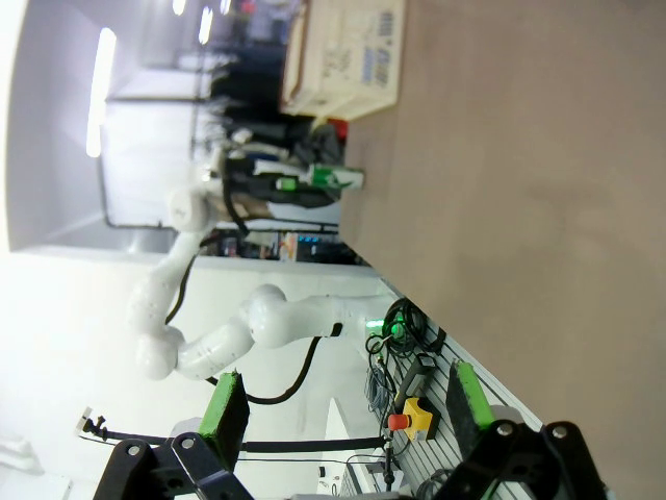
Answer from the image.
Which is farther from the spot the photo was taken from, the point at 194,114 or the point at 444,373?
[A] the point at 194,114
[B] the point at 444,373
Answer: [A]
What is the depth value of the point at 114,410?
[A] 1764 millimeters
[B] 7598 millimeters
[C] 3661 millimeters
Answer: [A]
What depth would a depth sensor at the camera report for the point at 326,90?
[A] 212 millimeters
[B] 382 millimeters
[C] 118 millimeters
[D] 689 millimeters
Answer: [D]
Say the depth of the point at 81,426.
[A] 1178 millimeters
[B] 545 millimeters
Answer: [B]
Is the separation between the point at 612,404 and the camera under 500 millimeters?
[A] No
[B] Yes
Answer: [B]
camera to the point at 159,45 distance pls
[A] 3388 millimeters
[B] 1819 millimeters
Answer: [B]
distance the point at 81,426 and the point at 444,373
[A] 1180 millimeters
[B] 724 millimeters
Answer: [B]
Taking depth into account, what's the distance between the point at 194,114 and the point at 159,45?
[A] 944 millimeters
[B] 489 millimeters
[C] 1822 millimeters
Answer: [B]
